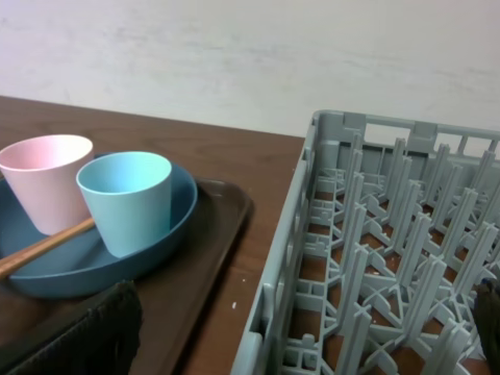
Where would you grab the pink cup, its left or right side, to pull it in toward the middle of the image?
1. left 2. right
2
For someone facing the lens head-on, which arm, right or left, could reach the pink cup without crossing their body?
1. left 2. right
2
